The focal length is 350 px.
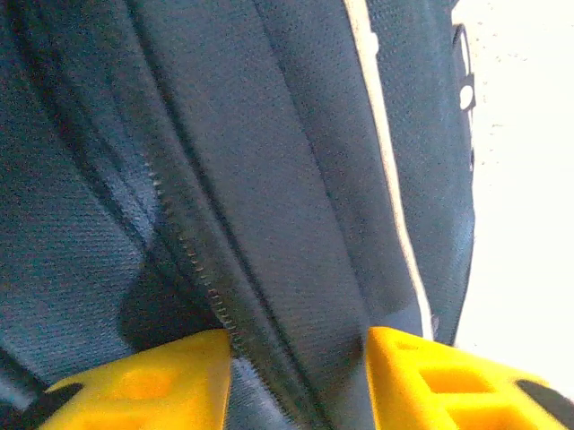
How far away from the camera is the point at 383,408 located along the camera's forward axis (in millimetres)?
75

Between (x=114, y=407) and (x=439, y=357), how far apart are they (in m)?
0.06

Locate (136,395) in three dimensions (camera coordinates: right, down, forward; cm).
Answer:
(-3.1, 3.6, 7.0)

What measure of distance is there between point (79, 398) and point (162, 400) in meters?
0.01

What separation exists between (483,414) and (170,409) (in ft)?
0.17

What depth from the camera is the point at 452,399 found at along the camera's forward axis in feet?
0.19

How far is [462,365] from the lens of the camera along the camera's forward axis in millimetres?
69

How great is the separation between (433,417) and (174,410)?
4.1cm

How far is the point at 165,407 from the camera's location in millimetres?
57

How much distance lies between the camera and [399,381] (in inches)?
2.54

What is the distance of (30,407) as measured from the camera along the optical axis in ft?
0.19

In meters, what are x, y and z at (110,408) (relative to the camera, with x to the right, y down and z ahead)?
(-0.030, 0.032, 0.058)

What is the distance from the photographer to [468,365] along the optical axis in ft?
0.22

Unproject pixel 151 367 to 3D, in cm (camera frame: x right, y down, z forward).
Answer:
(-2.8, 3.1, 7.0)

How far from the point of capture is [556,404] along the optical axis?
5.6cm

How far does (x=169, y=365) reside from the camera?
0.07m
